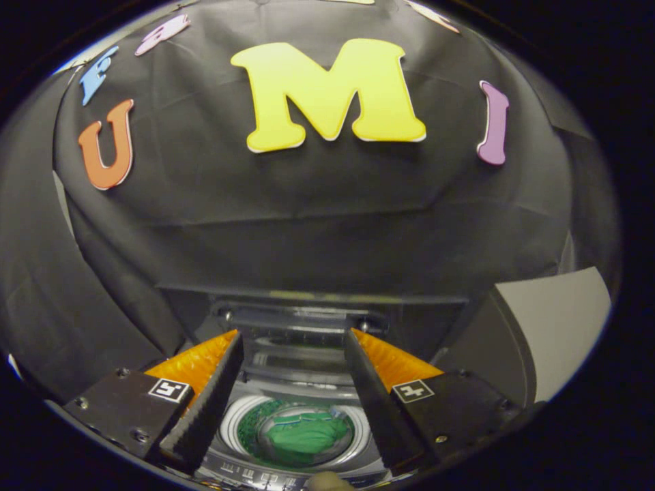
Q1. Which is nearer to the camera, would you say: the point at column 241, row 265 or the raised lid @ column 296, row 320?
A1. the raised lid @ column 296, row 320

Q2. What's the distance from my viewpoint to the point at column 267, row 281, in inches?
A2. roughly 24.2 in

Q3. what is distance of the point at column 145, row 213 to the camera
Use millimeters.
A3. roughly 469 mm

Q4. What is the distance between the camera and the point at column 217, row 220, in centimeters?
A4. roughly 49.6 cm

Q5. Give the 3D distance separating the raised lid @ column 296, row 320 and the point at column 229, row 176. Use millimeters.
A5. roughly 398 mm

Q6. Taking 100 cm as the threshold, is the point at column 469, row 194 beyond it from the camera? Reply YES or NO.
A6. NO

